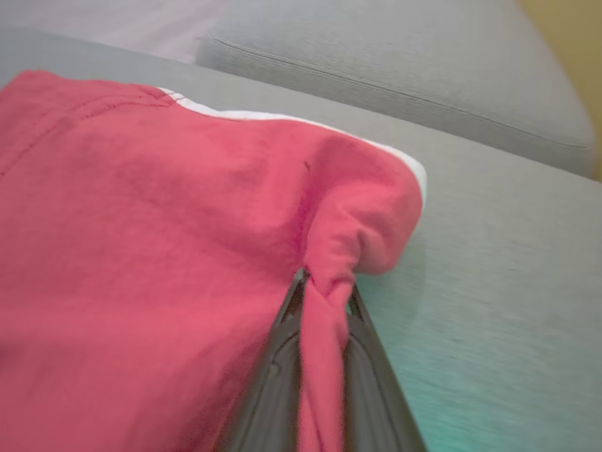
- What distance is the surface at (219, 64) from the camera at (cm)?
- 40.2 cm.
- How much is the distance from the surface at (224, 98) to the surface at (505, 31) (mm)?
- 571 mm.
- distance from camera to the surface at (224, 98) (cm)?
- 28.8 cm.
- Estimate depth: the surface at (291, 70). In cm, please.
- 38.7 cm.
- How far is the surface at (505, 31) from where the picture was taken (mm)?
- 558 mm.
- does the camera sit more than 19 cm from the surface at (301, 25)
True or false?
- True.
